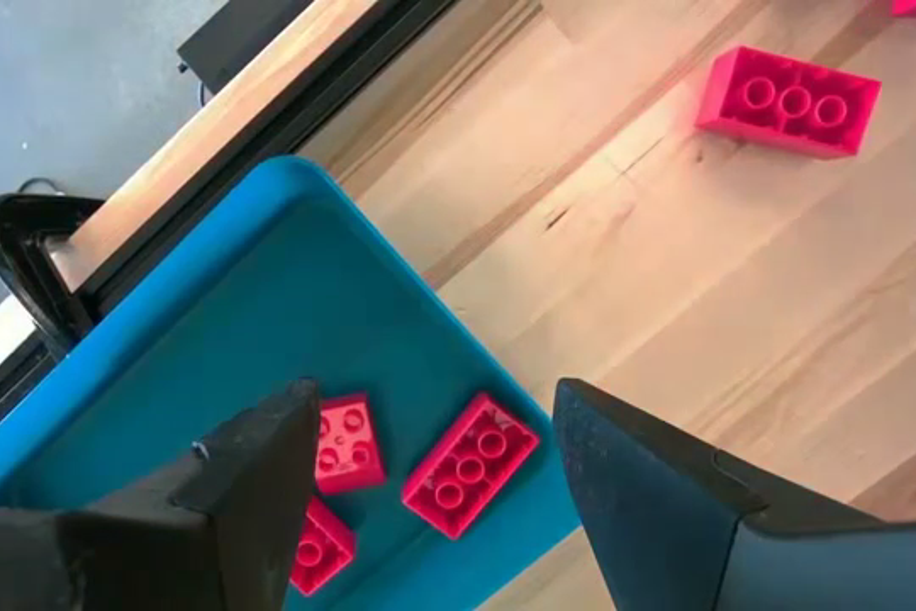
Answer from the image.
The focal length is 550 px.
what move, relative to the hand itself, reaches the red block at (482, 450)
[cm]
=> 3.0 right / 9.6 down / 12.6 forward
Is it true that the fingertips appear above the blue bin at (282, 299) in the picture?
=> no
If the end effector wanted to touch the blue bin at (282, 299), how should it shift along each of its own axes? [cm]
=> 6.8 left / 3.3 down / 16.3 forward
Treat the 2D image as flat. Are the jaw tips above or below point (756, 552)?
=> above
